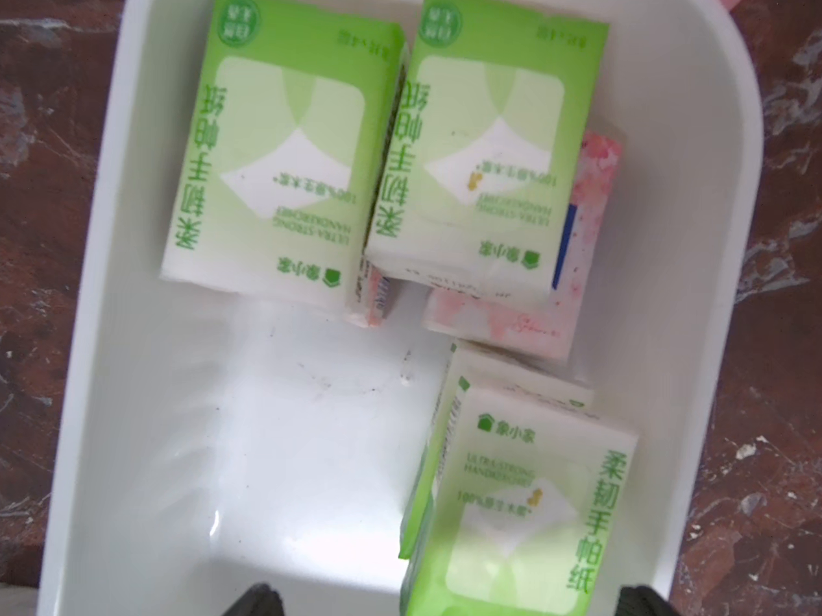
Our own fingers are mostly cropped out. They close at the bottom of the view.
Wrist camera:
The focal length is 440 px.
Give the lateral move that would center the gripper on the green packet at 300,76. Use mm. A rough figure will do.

left: 39 millimetres

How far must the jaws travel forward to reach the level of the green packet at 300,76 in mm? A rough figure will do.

about 66 millimetres

